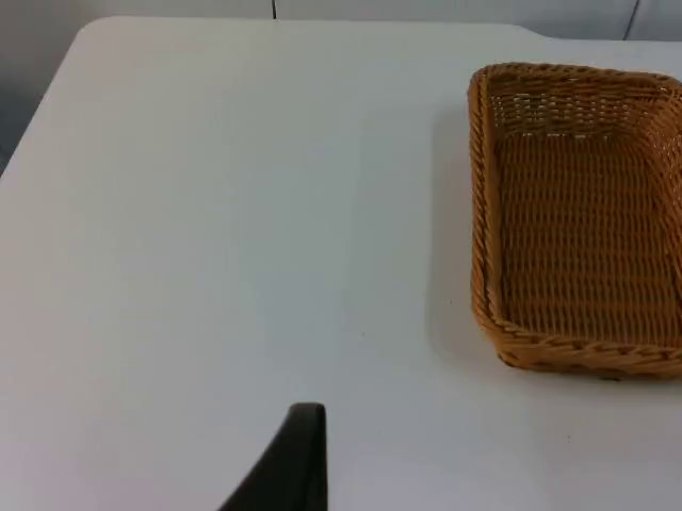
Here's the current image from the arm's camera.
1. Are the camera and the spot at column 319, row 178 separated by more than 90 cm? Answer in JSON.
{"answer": false}
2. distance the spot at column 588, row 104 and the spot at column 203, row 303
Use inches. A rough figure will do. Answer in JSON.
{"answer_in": 15}
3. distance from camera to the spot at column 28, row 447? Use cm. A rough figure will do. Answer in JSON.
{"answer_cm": 42}
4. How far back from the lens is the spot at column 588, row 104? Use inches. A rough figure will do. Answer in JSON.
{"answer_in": 23}
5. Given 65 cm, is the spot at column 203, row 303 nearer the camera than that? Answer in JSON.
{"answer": true}
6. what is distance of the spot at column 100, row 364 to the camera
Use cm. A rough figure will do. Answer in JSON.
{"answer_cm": 46}
